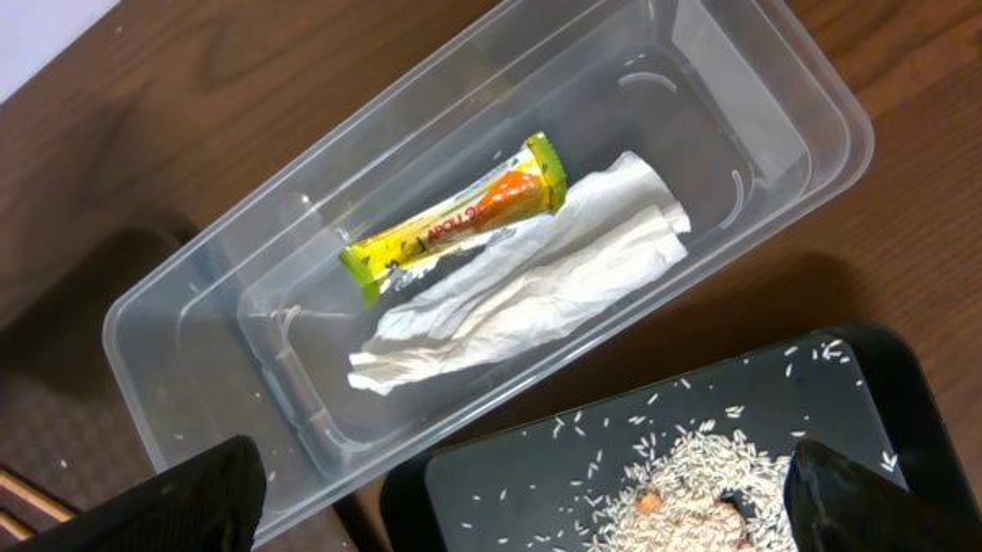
Euclidean distance to the black tray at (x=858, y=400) from fingertips: 24.7 cm.
